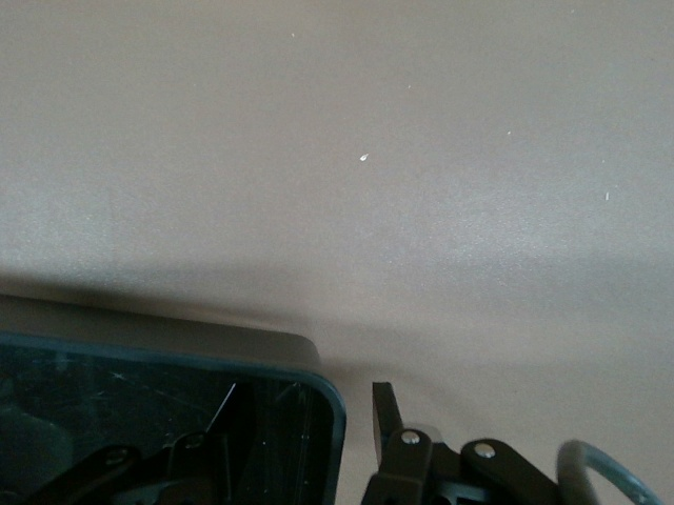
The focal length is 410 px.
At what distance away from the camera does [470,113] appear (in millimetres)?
223

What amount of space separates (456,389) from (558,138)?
0.150 meters

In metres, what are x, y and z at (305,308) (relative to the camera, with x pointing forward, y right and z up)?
(0.219, -0.018, -0.029)

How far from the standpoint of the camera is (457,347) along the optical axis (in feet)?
0.726

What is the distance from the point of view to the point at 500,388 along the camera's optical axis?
22.2cm

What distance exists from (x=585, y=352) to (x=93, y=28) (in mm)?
320

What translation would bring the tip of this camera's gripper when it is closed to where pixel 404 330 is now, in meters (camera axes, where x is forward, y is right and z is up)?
(0.057, 0.046, 0.018)

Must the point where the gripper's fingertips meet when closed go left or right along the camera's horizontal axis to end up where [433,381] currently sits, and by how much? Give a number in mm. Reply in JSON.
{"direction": "right", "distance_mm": 62}

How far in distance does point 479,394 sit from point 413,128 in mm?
149

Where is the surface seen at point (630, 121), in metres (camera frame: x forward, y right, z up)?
(0.225, 0.162, 0.074)

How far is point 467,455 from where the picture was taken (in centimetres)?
10.6

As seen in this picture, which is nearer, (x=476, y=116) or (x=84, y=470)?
(x=84, y=470)

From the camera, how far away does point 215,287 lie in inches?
8.57

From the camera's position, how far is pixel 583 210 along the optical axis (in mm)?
224

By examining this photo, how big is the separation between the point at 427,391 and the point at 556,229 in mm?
114

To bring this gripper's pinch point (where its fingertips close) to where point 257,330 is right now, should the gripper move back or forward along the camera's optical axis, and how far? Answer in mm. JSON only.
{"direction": "forward", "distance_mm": 47}

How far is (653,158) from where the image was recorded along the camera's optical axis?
8.88 inches

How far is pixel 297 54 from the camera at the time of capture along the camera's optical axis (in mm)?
220

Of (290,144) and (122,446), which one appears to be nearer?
(122,446)

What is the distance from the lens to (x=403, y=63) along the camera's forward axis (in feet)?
0.728

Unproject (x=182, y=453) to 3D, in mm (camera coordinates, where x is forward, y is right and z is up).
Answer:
(110, -43, -54)

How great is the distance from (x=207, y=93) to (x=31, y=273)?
0.442 feet

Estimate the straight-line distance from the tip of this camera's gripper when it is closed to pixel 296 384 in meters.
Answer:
0.032

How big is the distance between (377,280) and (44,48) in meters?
0.217
